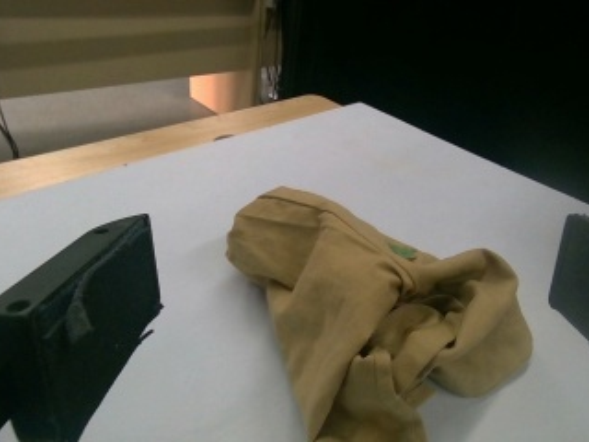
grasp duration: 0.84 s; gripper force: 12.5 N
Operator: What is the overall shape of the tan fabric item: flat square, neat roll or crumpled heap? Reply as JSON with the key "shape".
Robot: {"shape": "crumpled heap"}
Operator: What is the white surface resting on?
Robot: A wooden table
Operator: Estimate depth: point x=236, y=328.
Robot: 27.8 centimeters
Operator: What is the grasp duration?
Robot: 0.84 s
Operator: What's farther from the viewpoint: the cloth at pixel x=363, y=293 or point x=551, y=105?
Robot: point x=551, y=105
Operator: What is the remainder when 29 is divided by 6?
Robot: The remainder is 5.
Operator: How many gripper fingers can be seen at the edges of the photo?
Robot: Two
